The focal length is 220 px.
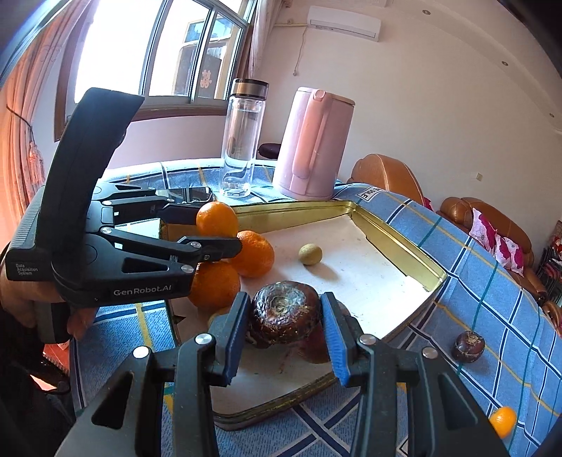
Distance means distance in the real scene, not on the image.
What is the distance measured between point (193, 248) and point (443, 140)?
2.751 m

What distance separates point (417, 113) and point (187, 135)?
232.5 centimetres

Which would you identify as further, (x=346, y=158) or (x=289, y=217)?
(x=346, y=158)

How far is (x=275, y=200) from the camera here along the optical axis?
392 millimetres

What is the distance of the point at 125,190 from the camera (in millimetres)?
148

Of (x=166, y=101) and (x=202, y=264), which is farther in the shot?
(x=166, y=101)

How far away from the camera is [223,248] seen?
0.520 feet

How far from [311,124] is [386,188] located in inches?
39.15

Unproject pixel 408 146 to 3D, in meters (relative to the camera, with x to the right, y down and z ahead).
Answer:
(1.402, -1.072, 1.952)

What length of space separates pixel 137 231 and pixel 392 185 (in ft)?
4.136

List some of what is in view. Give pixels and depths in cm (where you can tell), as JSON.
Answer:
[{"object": "dark brown wrinkled fruit", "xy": [285, 313], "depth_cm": 10.5}, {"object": "small orange", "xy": [502, 420]}]

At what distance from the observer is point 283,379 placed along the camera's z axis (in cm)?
13.0

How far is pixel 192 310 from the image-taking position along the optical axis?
16.4 cm

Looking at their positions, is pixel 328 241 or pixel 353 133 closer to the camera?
pixel 328 241

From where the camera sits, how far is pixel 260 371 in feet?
0.433

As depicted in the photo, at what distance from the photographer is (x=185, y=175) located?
39.1 centimetres

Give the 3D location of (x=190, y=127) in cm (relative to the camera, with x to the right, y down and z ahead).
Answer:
(-71.6, -88.2, 138.1)

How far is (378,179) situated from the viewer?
124.9 centimetres
